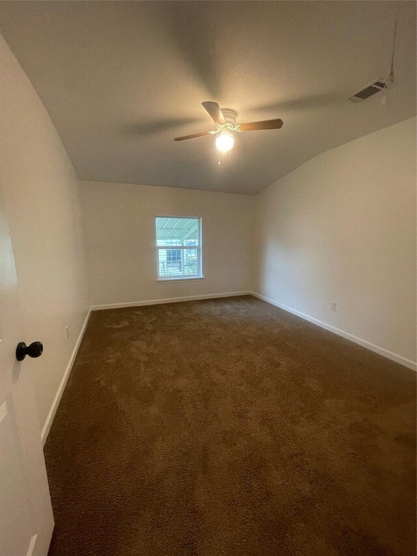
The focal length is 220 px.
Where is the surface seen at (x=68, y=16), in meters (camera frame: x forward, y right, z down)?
(1.24, -0.80, -1.50)

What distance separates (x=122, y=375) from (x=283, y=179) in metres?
3.89

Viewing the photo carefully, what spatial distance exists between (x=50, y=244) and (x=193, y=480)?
1950mm

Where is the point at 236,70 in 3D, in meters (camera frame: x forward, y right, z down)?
(1.64, 0.21, -1.58)

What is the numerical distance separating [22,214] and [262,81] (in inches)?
79.5

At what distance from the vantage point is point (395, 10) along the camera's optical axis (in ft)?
4.09

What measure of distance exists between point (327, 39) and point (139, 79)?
53.2 inches

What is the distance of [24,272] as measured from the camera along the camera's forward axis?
1271 millimetres

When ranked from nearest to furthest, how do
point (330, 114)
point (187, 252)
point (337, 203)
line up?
point (330, 114) → point (337, 203) → point (187, 252)

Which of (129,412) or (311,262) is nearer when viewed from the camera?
(129,412)

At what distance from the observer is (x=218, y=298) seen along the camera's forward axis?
4754 millimetres

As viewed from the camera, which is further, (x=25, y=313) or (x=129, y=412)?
(x=129, y=412)

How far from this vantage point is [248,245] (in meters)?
4.93

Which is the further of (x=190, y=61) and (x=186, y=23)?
(x=190, y=61)

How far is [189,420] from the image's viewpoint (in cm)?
158

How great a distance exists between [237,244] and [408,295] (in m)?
3.10

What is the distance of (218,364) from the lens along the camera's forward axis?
2.29 meters

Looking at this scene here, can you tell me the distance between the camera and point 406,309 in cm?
224

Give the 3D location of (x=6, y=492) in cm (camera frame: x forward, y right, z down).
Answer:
(59, -55, 59)

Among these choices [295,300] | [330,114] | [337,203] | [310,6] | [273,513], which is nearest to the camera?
[273,513]

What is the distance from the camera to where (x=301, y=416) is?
5.32 ft

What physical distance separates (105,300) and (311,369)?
3.54 m

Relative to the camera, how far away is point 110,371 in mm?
2156
